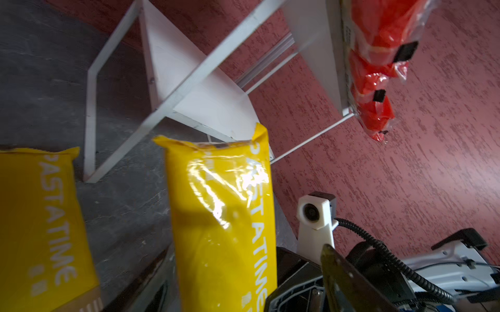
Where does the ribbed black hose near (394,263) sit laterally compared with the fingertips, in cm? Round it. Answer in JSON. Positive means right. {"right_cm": 18}
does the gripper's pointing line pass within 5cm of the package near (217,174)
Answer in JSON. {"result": true}
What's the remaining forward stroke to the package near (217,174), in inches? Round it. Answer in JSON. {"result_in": 1}
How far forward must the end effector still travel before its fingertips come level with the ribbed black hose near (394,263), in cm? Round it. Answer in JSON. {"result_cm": 7}
